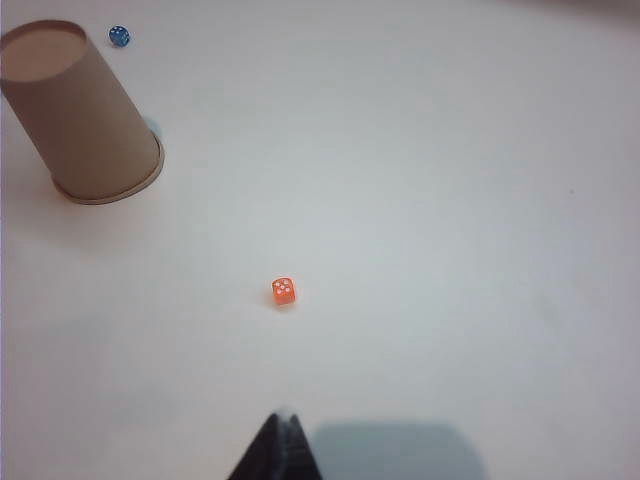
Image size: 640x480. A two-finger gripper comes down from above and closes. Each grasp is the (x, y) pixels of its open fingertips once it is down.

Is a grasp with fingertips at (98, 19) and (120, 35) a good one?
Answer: No

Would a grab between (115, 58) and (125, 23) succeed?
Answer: Yes

